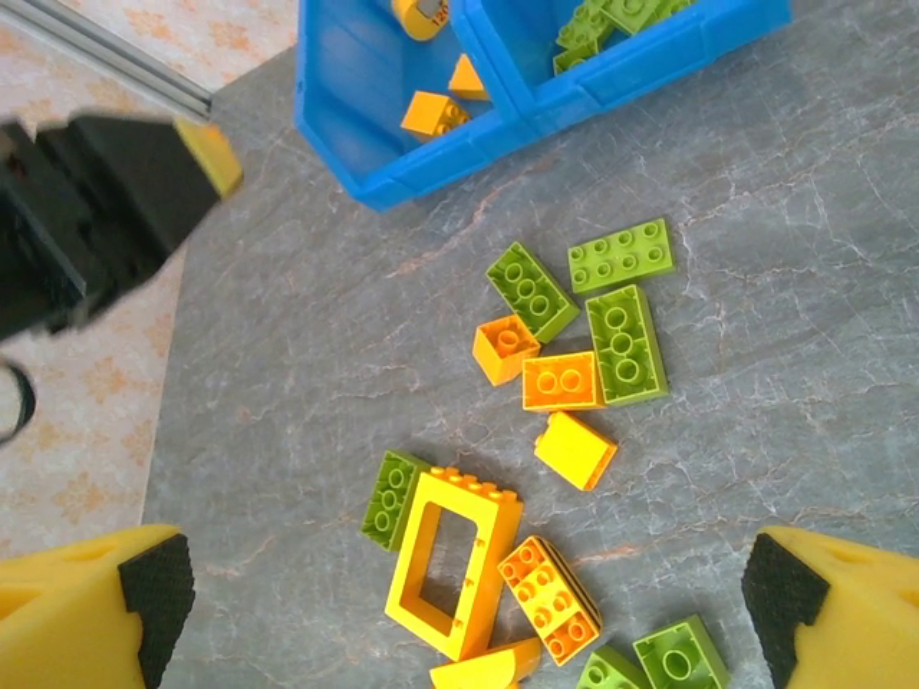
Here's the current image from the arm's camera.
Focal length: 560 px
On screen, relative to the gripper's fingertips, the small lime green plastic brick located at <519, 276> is higher.
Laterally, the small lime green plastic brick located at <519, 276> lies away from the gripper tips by 3.5 cm right.
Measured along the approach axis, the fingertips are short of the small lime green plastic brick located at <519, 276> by 28.6 cm.
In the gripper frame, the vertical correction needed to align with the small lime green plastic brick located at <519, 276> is 5.3 cm down.
